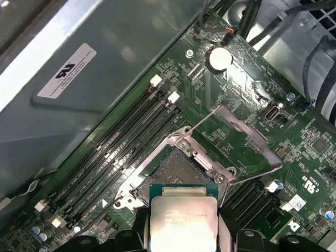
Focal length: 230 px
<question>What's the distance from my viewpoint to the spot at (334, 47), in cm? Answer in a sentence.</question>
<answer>The spot at (334, 47) appears at a camera distance of 22 cm.</answer>
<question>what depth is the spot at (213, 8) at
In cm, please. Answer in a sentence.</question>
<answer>The depth of the spot at (213, 8) is 23 cm.</answer>
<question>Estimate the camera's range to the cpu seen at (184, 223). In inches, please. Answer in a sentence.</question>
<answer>The camera sees the cpu seen at (184, 223) at a depth of 6 in.</answer>
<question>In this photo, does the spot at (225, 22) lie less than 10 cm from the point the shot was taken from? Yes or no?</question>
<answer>no</answer>
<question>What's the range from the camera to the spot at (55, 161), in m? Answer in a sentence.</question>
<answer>The camera sees the spot at (55, 161) at a depth of 0.21 m.</answer>
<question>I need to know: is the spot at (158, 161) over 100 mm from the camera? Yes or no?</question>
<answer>yes</answer>
